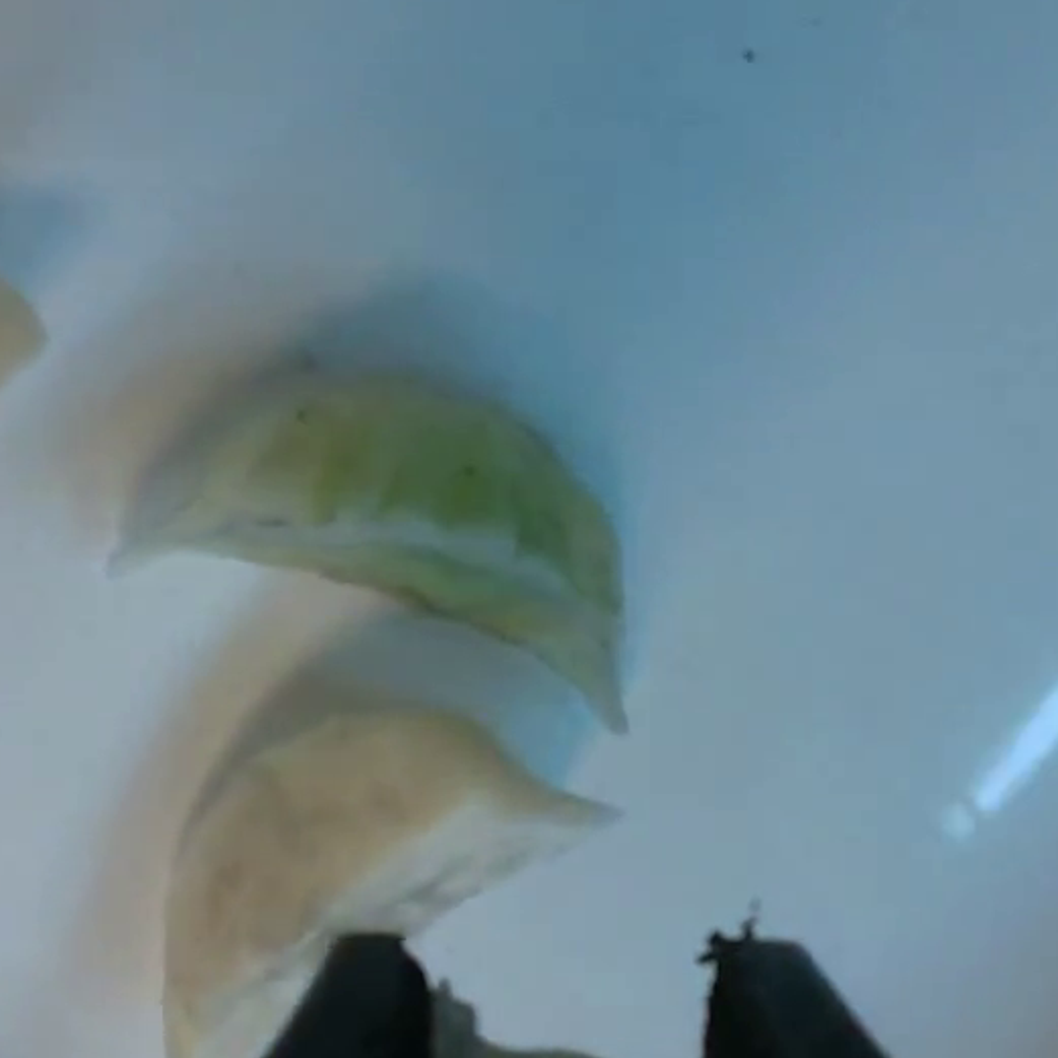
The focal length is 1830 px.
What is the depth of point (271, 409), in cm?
19.0
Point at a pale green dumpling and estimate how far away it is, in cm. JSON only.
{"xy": [370, 480], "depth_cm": 17.8}
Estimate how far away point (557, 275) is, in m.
0.199
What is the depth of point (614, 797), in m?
0.209
